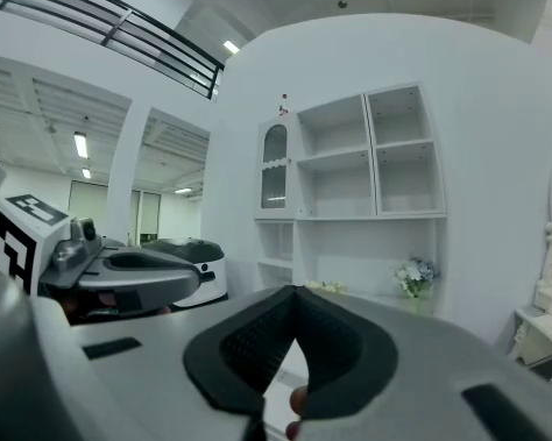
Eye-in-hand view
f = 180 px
[INFO] additional distance the point at [172, 176] beyond the point at [351, 169]: 3.562 m
[INFO] camera-to-point at [254, 234] distance: 1.121 m
[INFO] distance between the point at [332, 213] and the point at [156, 80]: 2.308 m
[INFO] depth of the point at [266, 123]: 1.069 m
[INFO] the point at [332, 213] depth from viewpoint: 1.042 m
[INFO] the point at [156, 80] range from camera: 1.429 m
[INFO] the point at [190, 151] distance to camera: 2.781 m
[INFO] straight-line distance the point at [266, 123] to the point at [351, 169]: 0.636 m
